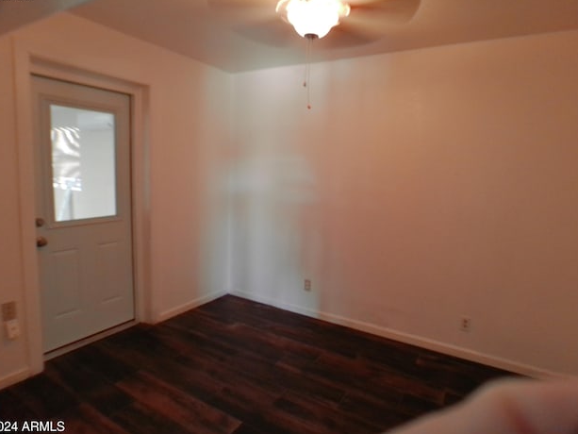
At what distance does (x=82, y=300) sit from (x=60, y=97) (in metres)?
1.51

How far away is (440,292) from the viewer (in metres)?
2.68

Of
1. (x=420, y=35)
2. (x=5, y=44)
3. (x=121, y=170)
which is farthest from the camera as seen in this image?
(x=121, y=170)

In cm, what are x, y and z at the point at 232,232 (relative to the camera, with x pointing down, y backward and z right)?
(18, -376, -64)

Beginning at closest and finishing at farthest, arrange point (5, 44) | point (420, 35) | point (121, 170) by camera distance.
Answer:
point (5, 44)
point (420, 35)
point (121, 170)

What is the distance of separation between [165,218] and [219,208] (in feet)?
2.25

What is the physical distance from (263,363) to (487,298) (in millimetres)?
1754

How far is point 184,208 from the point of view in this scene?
3.23 m

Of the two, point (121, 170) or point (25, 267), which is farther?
point (121, 170)

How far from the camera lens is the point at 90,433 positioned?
5.77 feet

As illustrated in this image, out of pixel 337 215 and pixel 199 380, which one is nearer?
pixel 199 380

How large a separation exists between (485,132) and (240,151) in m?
2.27

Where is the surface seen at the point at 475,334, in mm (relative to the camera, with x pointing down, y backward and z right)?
(910, -2572, 1446)

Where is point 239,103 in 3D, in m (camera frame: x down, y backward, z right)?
(-1.21, -3.57, -0.53)

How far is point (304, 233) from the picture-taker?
3.27 metres

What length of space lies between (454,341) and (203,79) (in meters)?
3.23

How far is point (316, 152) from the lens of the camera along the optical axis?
313cm

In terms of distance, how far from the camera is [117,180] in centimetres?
278

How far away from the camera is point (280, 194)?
3374mm

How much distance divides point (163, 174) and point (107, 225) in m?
0.63

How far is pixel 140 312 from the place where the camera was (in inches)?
120

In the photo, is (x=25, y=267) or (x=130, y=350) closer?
(x=25, y=267)

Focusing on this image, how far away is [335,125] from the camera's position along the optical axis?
9.87 feet
